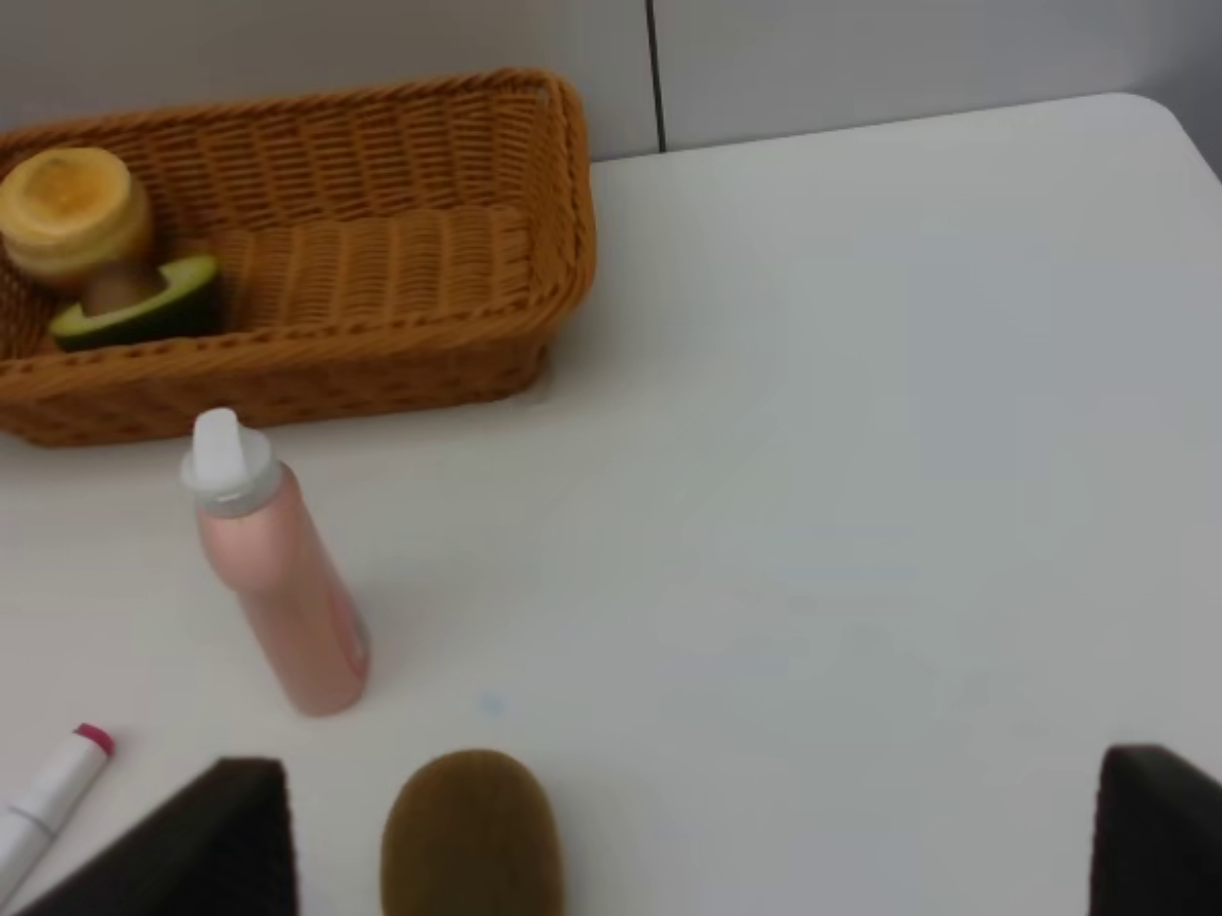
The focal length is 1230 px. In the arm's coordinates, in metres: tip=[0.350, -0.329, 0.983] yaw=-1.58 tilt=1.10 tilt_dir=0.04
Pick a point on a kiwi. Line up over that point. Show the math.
Kiwi: at (471, 863)
Where the gripper would land: below the image
Offset right in the image ≈ -0.082 m
Offset up in the image ≈ 0.101 m
Image right, in the arm's axes = (cos(yaw), sin(yaw)) = (cos(-1.58), sin(-1.58)) = (-0.009, -1.000)
Image up, in the arm's axes = (-sin(yaw), cos(yaw)) = (1.000, -0.009)
Move = offset right * image right + offset up * image up = -0.082 * (-0.009, -1.000) + 0.101 * (1.000, -0.009) = (0.102, 0.081) m
Goal = tip + move = (0.350, -0.329) + (0.102, 0.081) = (0.452, -0.248) m
Length of the move = sqrt(0.102^2 + 0.081^2) = 0.130 m
Lined up before moving (within 0.02 m)? 0.130 >= 0.02, so no
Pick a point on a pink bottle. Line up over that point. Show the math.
Pink bottle: at (288, 586)
Where the gripper would land: below the image
Offset right in the image ≈ -0.139 m
Offset up in the image ≈ 0.179 m
Image right, in the arm's axes = (cos(yaw), sin(yaw)) = (cos(-1.58), sin(-1.58)) = (-0.009, -1.000)
Image up, in the arm's axes = (-sin(yaw), cos(yaw)) = (1.000, -0.009)
Move = offset right * image right + offset up * image up = -0.139 * (-0.009, -1.000) + 0.179 * (1.000, -0.009) = (0.180, 0.137) m
Goal = tip + move = (0.350, -0.329) + (0.180, 0.137) = (0.530, -0.192) m
Length of the move = sqrt(0.180^2 + 0.137^2) = 0.226 m
Lined up before moving (within 0.02 m)? 0.226 >= 0.02, so no
